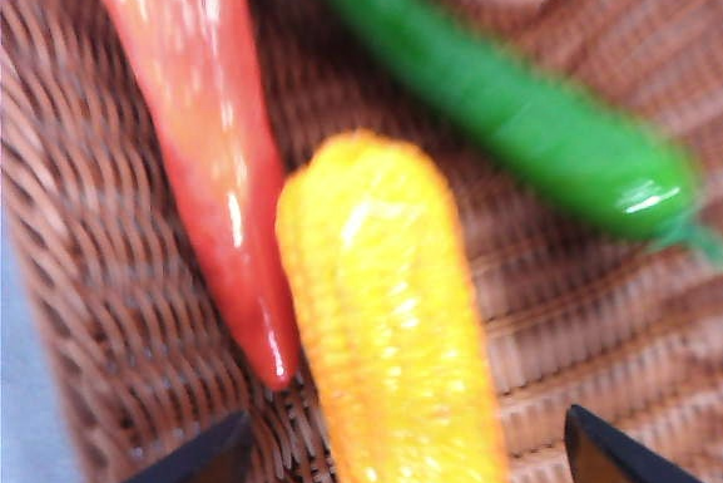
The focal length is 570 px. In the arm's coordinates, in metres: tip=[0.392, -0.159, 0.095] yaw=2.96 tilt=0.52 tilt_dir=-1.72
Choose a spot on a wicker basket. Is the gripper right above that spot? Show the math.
Wicker basket: pixel (602, 360)
Spot straight below the gripper: (415, 419)
Gap right in the image ≈ 0.060 m
Gap up in the image ≈ 0.016 m
Image right, in the arm's axes = (cos(yaw), sin(yaw)) = (cos(2.96), sin(2.96)) = (-0.984, 0.181)
Image up, in the arm's axes = (-sin(yaw), cos(yaw)) = (-0.181, -0.984)
Move = gap right × image right + gap up × image up = 0.060 × (-0.984, 0.181) + 0.016 × (-0.181, -0.984) = (-0.062, -0.005) m
Goal = tip + move = (0.392, -0.159) + (-0.062, -0.005) = (0.330, -0.164) m
Length of the move = √((-0.062)² + (-0.005)²) = 0.062 m
Lined up (within 0.02 m)? 0.062 ≥ 0.02, so no
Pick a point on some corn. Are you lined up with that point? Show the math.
Corn: pixel (395, 374)
Spot straight below the gripper: (415, 419)
Gap right in the image ≈ -0.005 m
Gap up in the image ≈ 0.011 m
Image right, in the arm's axes = (cos(yaw), sin(yaw)) = (cos(2.96), sin(2.96)) = (-0.984, 0.181)
Image up, in the arm's axes = (-sin(yaw), cos(yaw)) = (-0.181, -0.984)
Move = gap right × image right + gap up × image up = -0.005 × (-0.984, 0.181) + 0.011 × (-0.181, -0.984) = (0.003, -0.012) m
Goal = tip + move = (0.392, -0.159) + (0.003, -0.012) = (0.395, -0.171) m
Length of the move = √(0.003² + (-0.012)²) = 0.012 m
Lined up (within 0.02 m)? 0.012 < 0.02, so yes
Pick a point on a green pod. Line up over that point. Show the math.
Green pod: pixel (540, 123)
Spot straight below the gripper: (415, 419)
Gap right in the image ≈ 0.037 m
Gap up in the image ≈ 0.083 m
Image right, in the arm's axes = (cos(yaw), sin(yaw)) = (cos(2.96), sin(2.96)) = (-0.984, 0.181)
Image up, in the arm's axes = (-sin(yaw), cos(yaw)) = (-0.181, -0.984)
Move = gap right × image right + gap up × image up = 0.037 × (-0.984, 0.181) + 0.083 × (-0.181, -0.984) = (-0.051, -0.075) m
Goal = tip + move = (0.392, -0.159) + (-0.051, -0.075) = (0.341, -0.234) m
Length of the move = √((-0.051)² + (-0.075)²) = 0.091 m
Already lined up (within 0.02 m)? 0.091 ≥ 0.02, so no
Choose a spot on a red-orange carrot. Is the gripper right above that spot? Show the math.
Red-orange carrot: pixel (212, 148)
Spot straight below the gripper: (415, 419)
Gap right in the image ≈ -0.056 m
Gap up in the image ≈ 0.073 m
Image right, in the arm's axes = (cos(yaw), sin(yaw)) = (cos(2.96), sin(2.96)) = (-0.984, 0.181)
Image up, in the arm's axes = (-sin(yaw), cos(yaw)) = (-0.181, -0.984)
Move = gap right × image right + gap up × image up = -0.056 × (-0.984, 0.181) + 0.073 × (-0.181, -0.984) = (0.042, -0.082) m
Goal = tip + move = (0.392, -0.159) + (0.042, -0.082) = (0.434, -0.241) m
Length of the move = √(0.042² + (-0.082)²) = 0.092 m
Lined up (within 0.02 m)? 0.092 ≥ 0.02, so no
